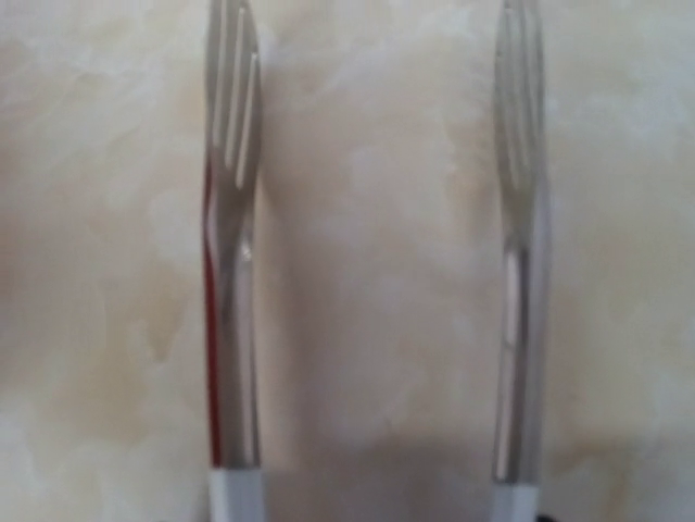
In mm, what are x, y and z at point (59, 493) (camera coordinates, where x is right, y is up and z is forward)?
(-60, -49, 105)

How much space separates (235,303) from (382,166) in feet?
0.154

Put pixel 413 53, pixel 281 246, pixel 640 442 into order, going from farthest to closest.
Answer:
1. pixel 413 53
2. pixel 281 246
3. pixel 640 442

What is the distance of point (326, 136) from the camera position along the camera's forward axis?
0.443ft

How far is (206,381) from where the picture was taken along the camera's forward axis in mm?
113

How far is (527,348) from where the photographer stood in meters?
0.110

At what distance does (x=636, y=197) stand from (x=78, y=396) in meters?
0.136

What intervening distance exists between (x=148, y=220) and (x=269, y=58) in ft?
0.185

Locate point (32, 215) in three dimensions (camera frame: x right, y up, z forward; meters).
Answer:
(-0.081, 0.012, 0.133)

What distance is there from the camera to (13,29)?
0.165 m

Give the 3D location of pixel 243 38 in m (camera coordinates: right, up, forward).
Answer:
(-0.028, 0.064, 0.150)

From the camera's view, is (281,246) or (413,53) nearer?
(281,246)

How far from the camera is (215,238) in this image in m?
0.126

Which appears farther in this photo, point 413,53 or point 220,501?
point 413,53

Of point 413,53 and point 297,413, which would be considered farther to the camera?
point 413,53

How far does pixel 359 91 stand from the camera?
140mm

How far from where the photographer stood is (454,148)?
0.431ft

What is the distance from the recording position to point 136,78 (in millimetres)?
149

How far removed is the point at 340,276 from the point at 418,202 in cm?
2.5

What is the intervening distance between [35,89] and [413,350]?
135 millimetres

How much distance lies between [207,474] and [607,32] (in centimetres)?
15.6

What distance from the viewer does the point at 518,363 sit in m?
0.109

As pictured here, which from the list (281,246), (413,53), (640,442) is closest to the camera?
(640,442)
